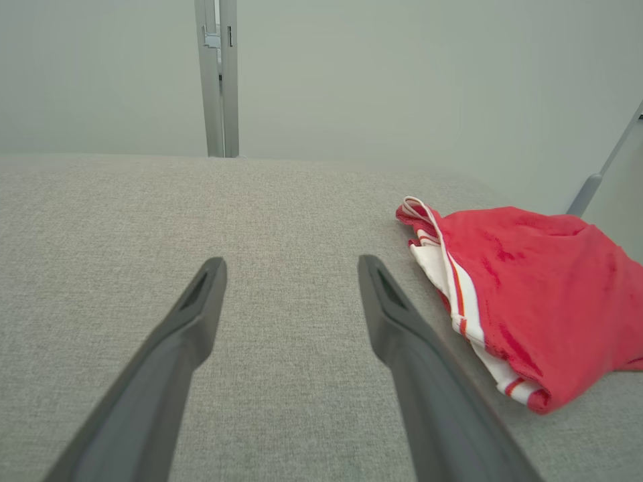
I want to know how far pixel (440,219) is from the camera. Use m. -> About 0.315 meters
Looking at this photo, what's the depth of the striped garment at (555,287), in m? -> About 0.247 meters
Work out how far pixel (30,421) is from the camera's viewpoint. Use m. -> About 0.147 meters
which of pixel (245,169) and pixel (360,244) does the camera see from farther away -> Pixel (245,169)
I need to know: is pixel (384,41) nearer the camera than pixel (609,284) is? (Y/N) -> N
Give me the depth of pixel (575,81). Use m. -> About 0.781 meters
Find the real distance, not the image one, between the striped garment at (555,287) and pixel (384,41). Use m. -> About 0.608 meters
